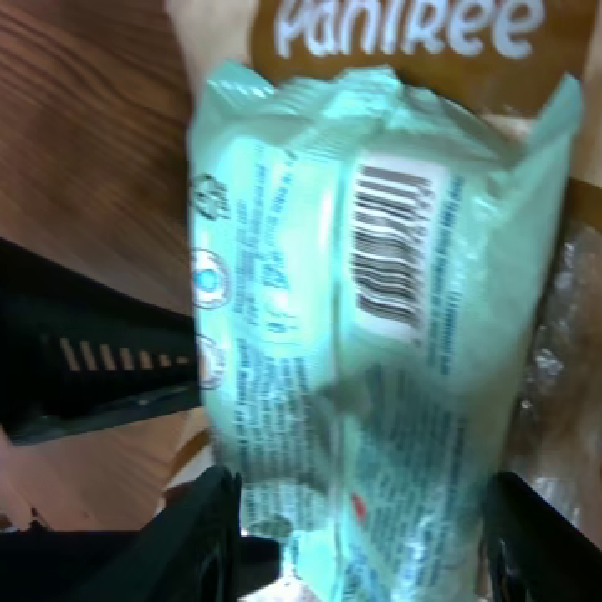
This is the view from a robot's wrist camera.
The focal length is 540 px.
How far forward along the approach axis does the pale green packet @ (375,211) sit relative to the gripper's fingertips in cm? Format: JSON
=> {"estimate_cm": 1.2}
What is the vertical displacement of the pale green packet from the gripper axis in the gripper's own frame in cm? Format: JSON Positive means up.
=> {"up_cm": 4.8}
